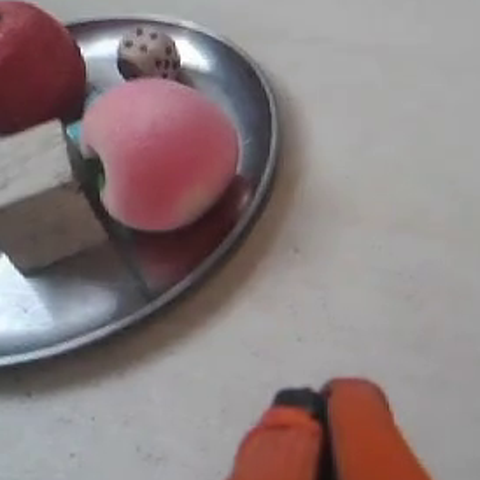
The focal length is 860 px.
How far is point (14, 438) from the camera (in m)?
0.404
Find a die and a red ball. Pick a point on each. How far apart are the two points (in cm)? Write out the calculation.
Die: at (148, 51), depth ≈ 52.2 cm
Red ball: at (11, 63), depth ≈ 48.2 cm
Offset in the image plane ≈ 6.9 cm
Depth offset = 52.2 - 48.2 = 4.0 cm
Distance = √(offset in the image plane² + depth offset²) = √(6.9² + 4.0²) = 8.0 cm
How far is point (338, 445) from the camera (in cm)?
9.8
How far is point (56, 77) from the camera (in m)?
0.496
